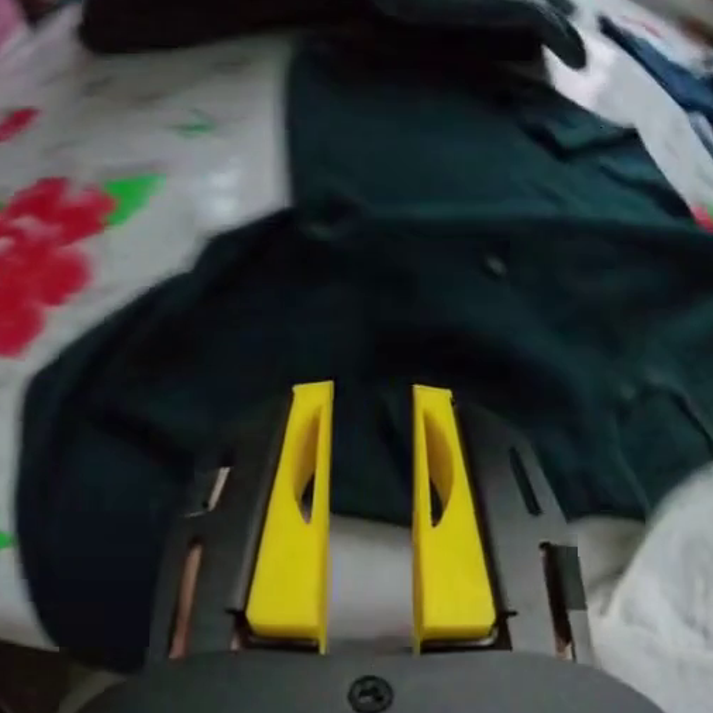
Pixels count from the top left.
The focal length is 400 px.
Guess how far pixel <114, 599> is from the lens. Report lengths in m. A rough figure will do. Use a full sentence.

The estimated depth of pixel <114, 599> from the camera is 0.22m.

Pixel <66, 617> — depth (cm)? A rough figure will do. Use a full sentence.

Pixel <66, 617> has a depth from the camera of 21cm.

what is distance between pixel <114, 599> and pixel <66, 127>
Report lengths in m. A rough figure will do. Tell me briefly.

Straight-line distance, pixel <114, 599> to pixel <66, 127>: 0.55m.

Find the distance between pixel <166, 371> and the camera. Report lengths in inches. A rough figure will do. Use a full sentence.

From the lens, pixel <166, 371> is about 12in away.

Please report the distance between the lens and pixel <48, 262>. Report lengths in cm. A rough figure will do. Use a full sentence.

The camera sees pixel <48, 262> at a depth of 32cm.

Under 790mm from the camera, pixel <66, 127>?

Yes

